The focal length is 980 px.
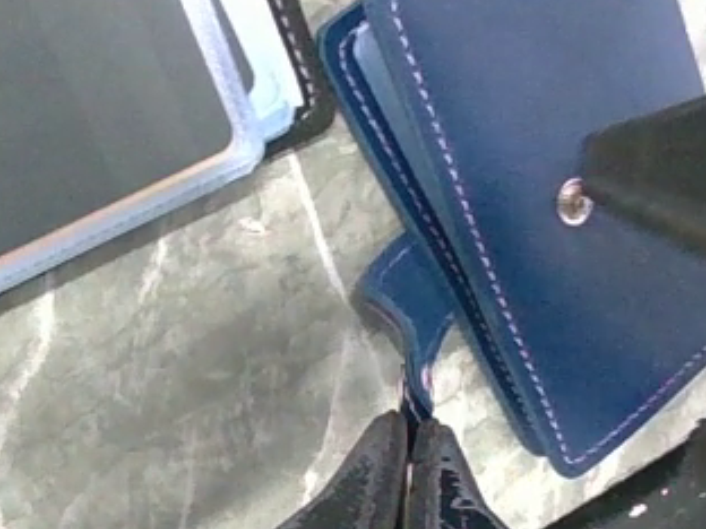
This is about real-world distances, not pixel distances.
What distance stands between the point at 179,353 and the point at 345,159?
0.045 m

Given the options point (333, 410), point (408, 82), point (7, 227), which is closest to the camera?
point (7, 227)

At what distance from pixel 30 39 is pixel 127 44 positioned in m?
0.013

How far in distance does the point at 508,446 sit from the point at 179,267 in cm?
8.6

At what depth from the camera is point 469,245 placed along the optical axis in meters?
0.170

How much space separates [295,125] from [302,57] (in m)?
0.011

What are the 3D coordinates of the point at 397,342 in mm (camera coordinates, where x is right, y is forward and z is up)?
(9, 190, -15)

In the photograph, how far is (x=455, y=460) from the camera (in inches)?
4.79

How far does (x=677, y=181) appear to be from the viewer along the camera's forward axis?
13.6 cm

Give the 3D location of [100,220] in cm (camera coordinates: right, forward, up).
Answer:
(-3.5, 14.3, 0.6)

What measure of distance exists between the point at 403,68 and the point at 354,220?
0.114ft

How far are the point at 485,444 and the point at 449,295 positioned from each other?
0.042m

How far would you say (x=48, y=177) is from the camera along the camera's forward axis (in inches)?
5.45

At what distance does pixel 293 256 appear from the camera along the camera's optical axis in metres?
0.177

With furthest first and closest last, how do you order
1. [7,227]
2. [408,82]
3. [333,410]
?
1. [333,410]
2. [408,82]
3. [7,227]

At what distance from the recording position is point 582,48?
0.586 feet

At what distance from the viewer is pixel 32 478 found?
15.8 centimetres

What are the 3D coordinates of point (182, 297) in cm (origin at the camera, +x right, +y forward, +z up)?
(-2.8, 16.7, -0.6)

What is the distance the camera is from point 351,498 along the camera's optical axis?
10.7 centimetres

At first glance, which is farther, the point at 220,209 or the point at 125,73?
the point at 220,209

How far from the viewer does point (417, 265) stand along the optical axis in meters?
0.185

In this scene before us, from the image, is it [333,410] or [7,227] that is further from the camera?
[333,410]
